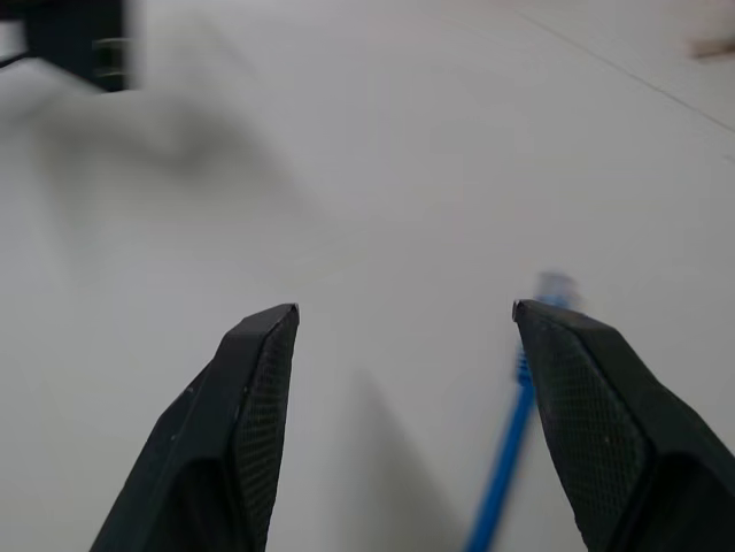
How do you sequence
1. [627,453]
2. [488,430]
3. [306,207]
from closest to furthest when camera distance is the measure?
[627,453] → [488,430] → [306,207]

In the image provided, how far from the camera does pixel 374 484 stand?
133 millimetres

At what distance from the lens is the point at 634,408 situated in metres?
0.061

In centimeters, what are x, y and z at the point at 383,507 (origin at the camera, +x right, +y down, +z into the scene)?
(0.6, 6.7, 12.9)

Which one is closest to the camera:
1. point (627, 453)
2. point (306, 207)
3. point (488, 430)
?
point (627, 453)

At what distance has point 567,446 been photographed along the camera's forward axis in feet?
0.249

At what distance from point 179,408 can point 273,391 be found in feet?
0.057

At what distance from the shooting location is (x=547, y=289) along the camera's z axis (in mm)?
168

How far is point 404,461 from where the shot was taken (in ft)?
0.448

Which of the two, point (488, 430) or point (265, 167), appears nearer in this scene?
point (488, 430)

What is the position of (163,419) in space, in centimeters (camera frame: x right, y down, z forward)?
(-2.7, 2.0, 6.3)

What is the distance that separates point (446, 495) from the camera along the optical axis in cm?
13.1

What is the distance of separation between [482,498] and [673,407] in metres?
0.085

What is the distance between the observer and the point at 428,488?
132 mm

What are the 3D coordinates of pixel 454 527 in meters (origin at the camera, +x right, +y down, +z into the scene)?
(0.026, 0.071, 0.127)

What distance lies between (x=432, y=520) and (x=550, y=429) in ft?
0.205

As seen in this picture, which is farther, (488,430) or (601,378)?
(488,430)

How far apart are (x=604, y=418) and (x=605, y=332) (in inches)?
0.63

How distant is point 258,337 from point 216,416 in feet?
0.056

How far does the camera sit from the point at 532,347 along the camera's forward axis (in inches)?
3.72

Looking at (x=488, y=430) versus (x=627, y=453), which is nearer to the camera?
(x=627, y=453)

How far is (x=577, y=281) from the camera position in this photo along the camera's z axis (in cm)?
17.1
